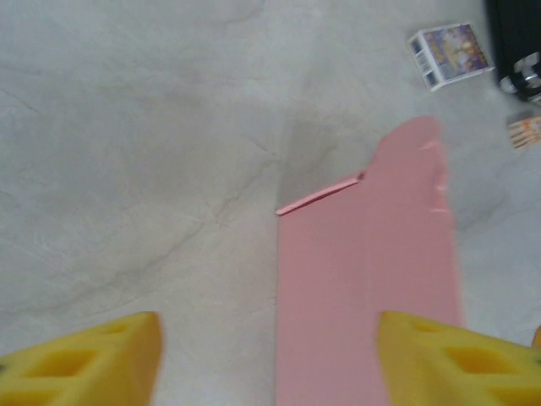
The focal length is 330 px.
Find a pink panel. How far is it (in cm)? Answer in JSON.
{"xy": [372, 288], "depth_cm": 14.7}
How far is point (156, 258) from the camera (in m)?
0.21
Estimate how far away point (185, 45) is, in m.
0.25
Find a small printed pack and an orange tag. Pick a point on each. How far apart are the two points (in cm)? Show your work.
Small printed pack: at (450, 52), depth: about 33.8 cm
Orange tag: at (526, 130), depth: about 36.8 cm
Difference across the image: about 12.6 cm
Depth difference = 36.8 - 33.8 = 3.0 cm
Total distance = sqrt(difference across the image^2 + depth difference^2) = sqrt(12.6^2 + 3.0^2) = 13.0 cm
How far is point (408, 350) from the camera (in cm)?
7.4
